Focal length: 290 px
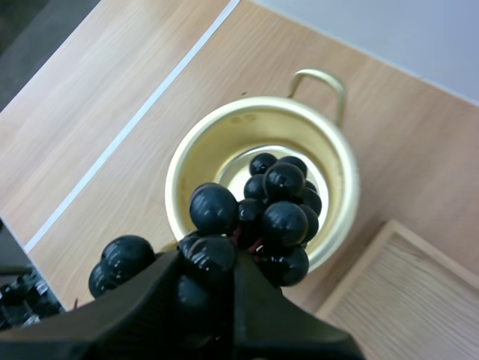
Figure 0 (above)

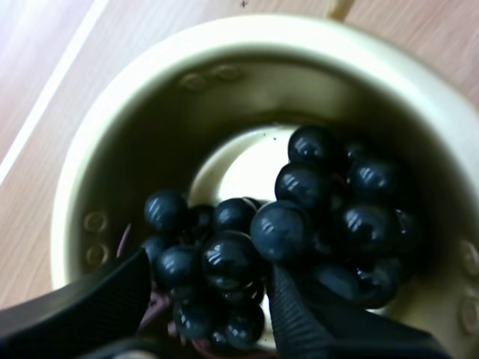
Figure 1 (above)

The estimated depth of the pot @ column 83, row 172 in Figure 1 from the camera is 12.1 cm.
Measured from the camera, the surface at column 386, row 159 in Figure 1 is 10.8 cm away.
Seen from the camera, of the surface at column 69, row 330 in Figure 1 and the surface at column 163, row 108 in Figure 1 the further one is the surface at column 163, row 108 in Figure 1.
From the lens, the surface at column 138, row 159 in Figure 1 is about 13.8 cm away.
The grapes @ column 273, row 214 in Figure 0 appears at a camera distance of 12.4 cm.
